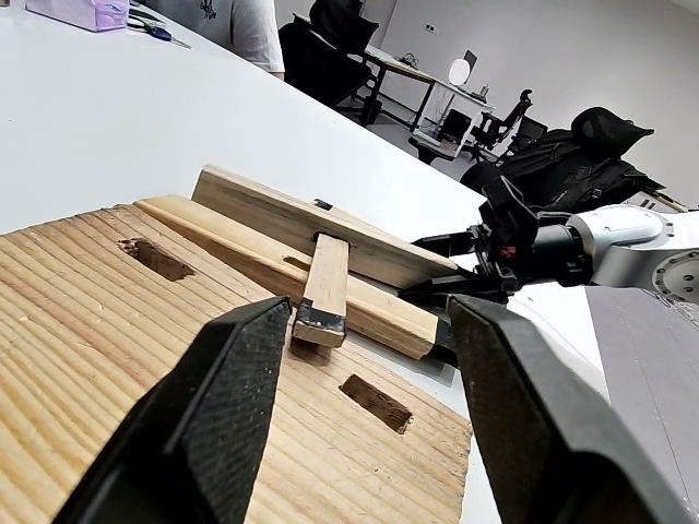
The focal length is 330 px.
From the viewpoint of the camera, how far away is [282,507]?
4.63 inches

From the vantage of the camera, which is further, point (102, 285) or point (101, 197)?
point (101, 197)

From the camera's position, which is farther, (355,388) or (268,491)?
(355,388)

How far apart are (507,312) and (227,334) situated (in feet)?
0.206

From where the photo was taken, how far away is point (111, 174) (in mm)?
256

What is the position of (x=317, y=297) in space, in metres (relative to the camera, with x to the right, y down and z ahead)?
(-0.023, 0.008, 0.187)

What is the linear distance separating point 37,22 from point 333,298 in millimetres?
611

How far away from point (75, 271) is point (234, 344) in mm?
141

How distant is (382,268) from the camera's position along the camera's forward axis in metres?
0.281

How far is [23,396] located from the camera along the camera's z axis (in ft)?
0.370

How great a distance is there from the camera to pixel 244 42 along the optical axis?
84.3 centimetres

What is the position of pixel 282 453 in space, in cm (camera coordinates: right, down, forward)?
(-3.0, 6.8, 13.2)

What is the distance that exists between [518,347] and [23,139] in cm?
35.5

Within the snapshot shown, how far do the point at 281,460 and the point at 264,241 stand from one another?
142 mm

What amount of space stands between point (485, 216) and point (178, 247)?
0.739 feet

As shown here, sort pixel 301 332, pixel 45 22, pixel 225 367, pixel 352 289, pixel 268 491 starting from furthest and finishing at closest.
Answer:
pixel 45 22 > pixel 352 289 > pixel 301 332 > pixel 268 491 > pixel 225 367

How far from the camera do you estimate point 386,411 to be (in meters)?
0.175

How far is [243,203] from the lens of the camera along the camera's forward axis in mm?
250

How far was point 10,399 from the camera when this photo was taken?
0.111 meters

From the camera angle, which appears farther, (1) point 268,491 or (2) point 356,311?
(2) point 356,311

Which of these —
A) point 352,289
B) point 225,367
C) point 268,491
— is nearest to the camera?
point 225,367

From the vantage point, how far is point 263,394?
0.081 meters

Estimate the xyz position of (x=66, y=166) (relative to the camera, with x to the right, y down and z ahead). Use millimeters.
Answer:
(-214, -85, 241)
